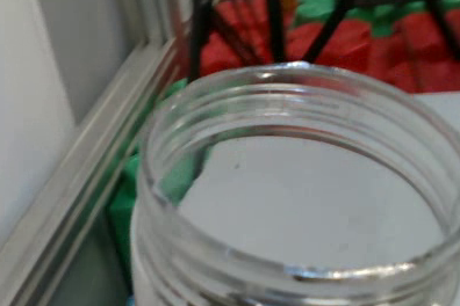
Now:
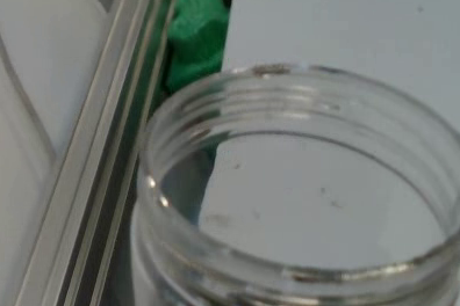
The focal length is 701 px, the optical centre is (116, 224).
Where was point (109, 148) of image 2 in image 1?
[43, 258]
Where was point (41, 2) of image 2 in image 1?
[22, 100]
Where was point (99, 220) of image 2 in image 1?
out of view
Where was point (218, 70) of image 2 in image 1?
hidden
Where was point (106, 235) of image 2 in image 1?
out of view
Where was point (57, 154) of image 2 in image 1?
out of view
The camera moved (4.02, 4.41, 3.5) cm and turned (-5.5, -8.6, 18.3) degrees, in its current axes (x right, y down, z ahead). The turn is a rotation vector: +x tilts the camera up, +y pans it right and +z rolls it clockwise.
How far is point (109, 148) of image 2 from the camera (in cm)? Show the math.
Same point in image 1: (43, 258)
Lens distortion: small
With the camera's turn undone = (43, 258) rotated by (5.5, 8.6, -18.3) degrees = (150, 196)
Shift in y = 196 - 148 = 48 px
Pixels from centre = 196 - 224 = -28 px
Depth = (focal length · move down - pixels from centre · move ahead) / shift = (701 · 4.41 - (-28) · 3.5) / 48 = (3091.41 - (-98)) / 48 = 3189.41 / 48 = 66.4 cm
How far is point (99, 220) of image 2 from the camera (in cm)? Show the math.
Same point in image 1: out of view, so can't triangulate
Depth ≈ 61.0 cm
